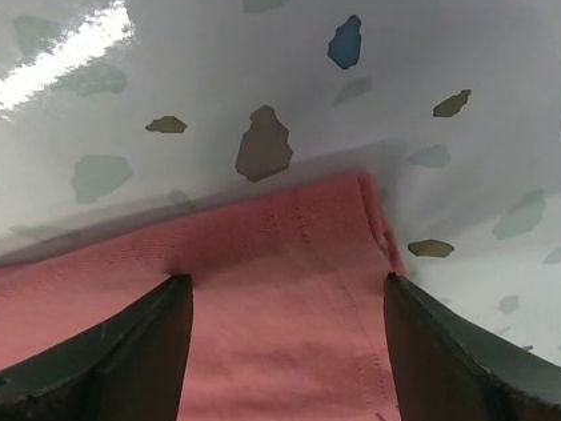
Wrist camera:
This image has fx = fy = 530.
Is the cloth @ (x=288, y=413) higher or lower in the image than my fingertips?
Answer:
Lower.
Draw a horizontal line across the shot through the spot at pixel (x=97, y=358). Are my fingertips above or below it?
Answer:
Above.
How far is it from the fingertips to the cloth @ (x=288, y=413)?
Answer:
8.2 cm.
